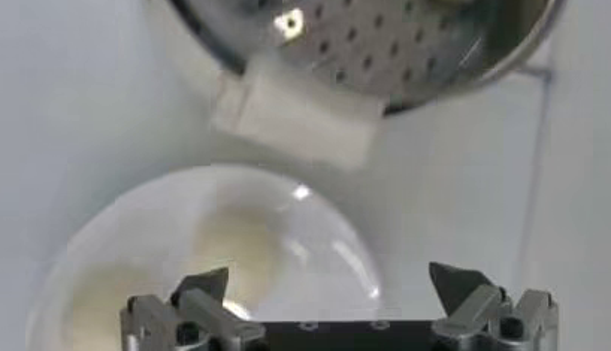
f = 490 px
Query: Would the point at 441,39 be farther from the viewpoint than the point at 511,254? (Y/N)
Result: N
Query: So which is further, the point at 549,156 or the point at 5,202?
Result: The point at 549,156
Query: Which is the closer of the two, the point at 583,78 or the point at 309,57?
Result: The point at 309,57
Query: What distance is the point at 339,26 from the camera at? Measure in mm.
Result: About 343 mm
